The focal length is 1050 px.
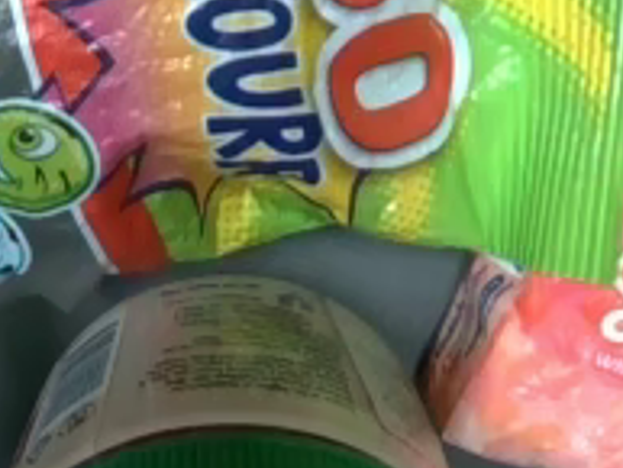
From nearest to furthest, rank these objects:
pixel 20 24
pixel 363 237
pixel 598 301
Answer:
pixel 20 24, pixel 598 301, pixel 363 237

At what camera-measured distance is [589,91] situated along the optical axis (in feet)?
0.468

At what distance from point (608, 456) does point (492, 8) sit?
6.6cm

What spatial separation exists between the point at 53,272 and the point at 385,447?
0.058 metres

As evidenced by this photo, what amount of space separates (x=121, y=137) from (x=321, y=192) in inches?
1.15

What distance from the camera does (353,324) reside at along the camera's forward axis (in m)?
0.165

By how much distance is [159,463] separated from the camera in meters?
0.109

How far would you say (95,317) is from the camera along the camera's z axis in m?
0.170

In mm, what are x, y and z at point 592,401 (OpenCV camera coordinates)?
(39, 24, 151)

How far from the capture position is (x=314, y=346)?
0.141 meters

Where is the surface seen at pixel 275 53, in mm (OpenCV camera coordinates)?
(-5, -23, 134)

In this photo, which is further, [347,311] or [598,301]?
[347,311]

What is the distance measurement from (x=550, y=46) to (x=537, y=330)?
0.039m

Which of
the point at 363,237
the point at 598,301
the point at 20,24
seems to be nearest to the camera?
the point at 20,24

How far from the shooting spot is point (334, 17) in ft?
0.446

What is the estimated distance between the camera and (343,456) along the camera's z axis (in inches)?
4.44

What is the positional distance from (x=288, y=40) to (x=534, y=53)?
34 mm

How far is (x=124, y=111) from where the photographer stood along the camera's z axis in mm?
132

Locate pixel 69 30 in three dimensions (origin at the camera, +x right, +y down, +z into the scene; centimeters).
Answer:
(-3.0, -2.5, 12.7)

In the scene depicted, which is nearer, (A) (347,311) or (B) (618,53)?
(B) (618,53)

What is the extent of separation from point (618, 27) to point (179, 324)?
0.069 metres

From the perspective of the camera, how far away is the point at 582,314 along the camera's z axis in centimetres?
14.8
